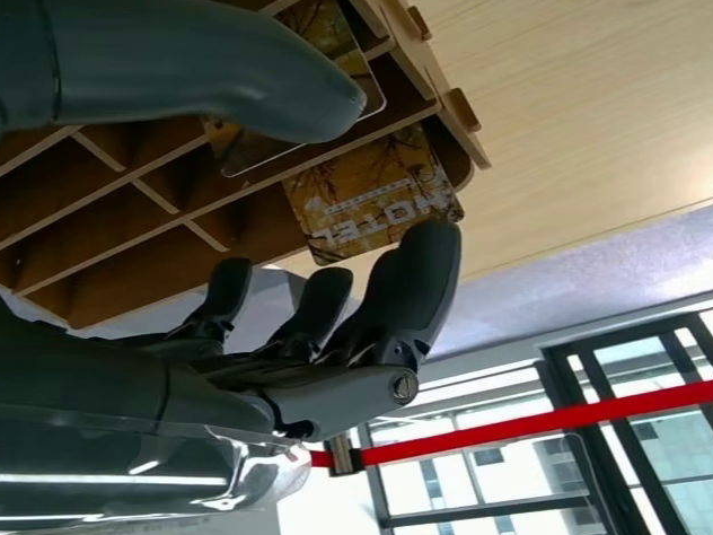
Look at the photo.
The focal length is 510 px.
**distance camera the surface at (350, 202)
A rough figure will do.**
21 cm.

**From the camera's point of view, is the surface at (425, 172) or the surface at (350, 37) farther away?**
The surface at (425, 172).

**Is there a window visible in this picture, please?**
Yes, there is.

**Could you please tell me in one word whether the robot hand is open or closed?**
Open

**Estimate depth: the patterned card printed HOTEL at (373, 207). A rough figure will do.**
21 cm.

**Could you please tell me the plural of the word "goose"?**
It is "geese".

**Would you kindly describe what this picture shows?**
A dark robotic hand reaches near a brown wooden rack holding autumn-patterned hotel cards on a light wooden surface, with a red barrier strap and windows in the background.

